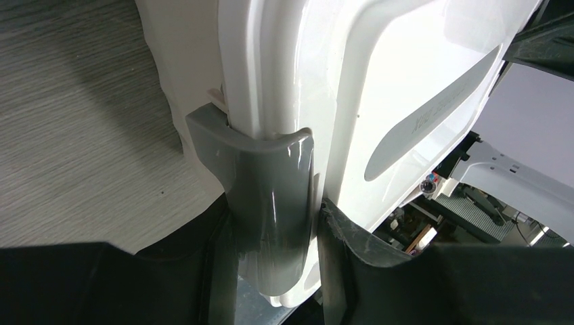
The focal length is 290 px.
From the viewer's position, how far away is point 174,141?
0.245 meters

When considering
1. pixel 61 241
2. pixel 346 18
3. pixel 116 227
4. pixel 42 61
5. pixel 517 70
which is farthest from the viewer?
pixel 517 70

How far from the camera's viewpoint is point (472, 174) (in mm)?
465

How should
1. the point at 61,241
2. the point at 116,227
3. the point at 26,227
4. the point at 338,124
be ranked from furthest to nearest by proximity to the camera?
the point at 116,227 > the point at 61,241 > the point at 26,227 > the point at 338,124

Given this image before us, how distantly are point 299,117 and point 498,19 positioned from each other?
0.184 meters

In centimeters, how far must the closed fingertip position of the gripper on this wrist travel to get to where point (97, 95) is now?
13.6

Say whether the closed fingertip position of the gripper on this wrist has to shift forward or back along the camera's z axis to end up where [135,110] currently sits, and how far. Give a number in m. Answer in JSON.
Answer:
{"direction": "forward", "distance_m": 0.057}

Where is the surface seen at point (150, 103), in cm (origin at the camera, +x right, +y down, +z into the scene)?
(-9.9, -4.3, 21.1)

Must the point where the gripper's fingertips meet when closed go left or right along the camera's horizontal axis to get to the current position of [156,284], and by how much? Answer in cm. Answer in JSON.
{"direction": "left", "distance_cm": 1.8}

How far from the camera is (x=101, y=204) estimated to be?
0.743 ft

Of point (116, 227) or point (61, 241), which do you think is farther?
point (116, 227)

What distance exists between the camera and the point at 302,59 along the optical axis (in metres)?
0.079

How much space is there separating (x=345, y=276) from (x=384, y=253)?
0.037ft

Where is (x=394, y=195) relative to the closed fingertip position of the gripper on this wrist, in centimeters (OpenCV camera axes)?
(8.5, 0.6, 7.4)

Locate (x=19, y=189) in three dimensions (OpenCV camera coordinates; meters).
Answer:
(-0.167, 0.016, 0.182)

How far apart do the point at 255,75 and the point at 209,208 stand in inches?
2.20

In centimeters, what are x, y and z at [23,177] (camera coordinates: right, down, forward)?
(-16.3, 0.9, 17.9)

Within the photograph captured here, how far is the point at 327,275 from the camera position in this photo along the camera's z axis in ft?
0.320

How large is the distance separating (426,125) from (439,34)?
73 millimetres

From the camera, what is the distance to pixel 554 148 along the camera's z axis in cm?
65.9

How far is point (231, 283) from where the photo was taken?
98 millimetres

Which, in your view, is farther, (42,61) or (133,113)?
(133,113)

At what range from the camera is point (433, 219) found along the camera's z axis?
3727 millimetres

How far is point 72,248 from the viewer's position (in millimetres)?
34

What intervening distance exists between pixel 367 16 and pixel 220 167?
0.066m

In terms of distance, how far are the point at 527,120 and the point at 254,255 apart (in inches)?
31.45

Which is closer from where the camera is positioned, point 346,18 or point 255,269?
point 346,18
